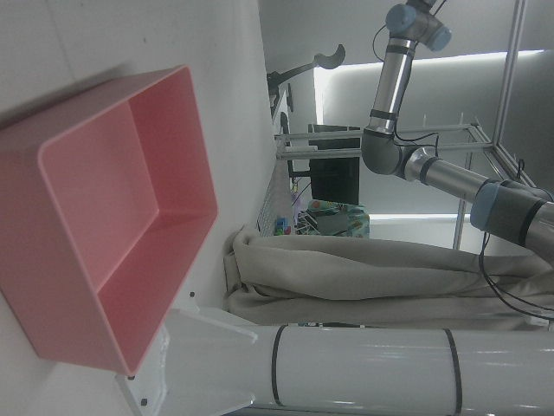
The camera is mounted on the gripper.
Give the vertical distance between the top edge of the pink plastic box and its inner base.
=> Approximately 9.8 centimeters.
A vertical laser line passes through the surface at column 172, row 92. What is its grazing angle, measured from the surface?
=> Approximately 0 deg.
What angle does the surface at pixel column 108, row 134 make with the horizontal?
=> Approximately 1 deg.
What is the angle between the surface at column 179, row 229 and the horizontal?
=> Approximately 88 deg.
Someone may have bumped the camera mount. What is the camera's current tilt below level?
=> Approximately 10 deg.
